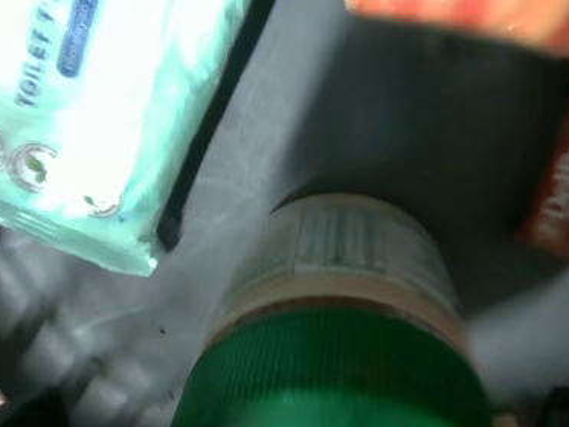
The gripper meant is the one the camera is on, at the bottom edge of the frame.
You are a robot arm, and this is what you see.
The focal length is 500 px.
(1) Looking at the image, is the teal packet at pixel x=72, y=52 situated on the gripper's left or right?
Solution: Should be left.
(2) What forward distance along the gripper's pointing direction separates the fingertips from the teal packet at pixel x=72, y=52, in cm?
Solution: That'd be 5.0 cm.
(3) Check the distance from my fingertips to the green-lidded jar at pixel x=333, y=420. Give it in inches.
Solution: Estimated at 0.9 in.
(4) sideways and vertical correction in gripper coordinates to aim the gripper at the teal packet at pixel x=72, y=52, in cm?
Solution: Move 5.1 cm to the left and 6.1 cm up.
